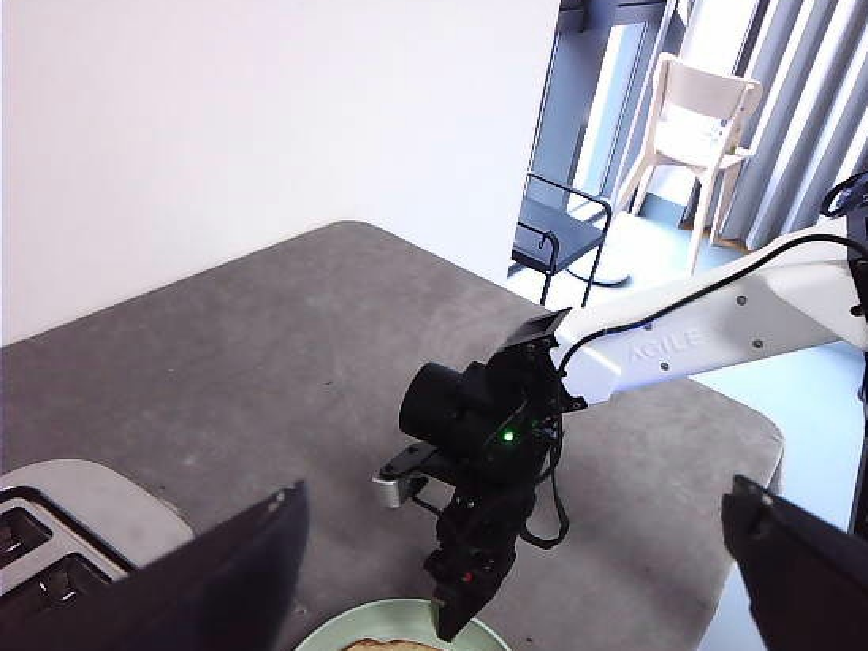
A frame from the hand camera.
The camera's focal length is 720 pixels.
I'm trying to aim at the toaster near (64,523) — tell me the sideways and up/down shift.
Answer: 26.8 centimeters left, then 17.0 centimeters down
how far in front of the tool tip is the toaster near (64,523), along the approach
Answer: 25.0 centimeters
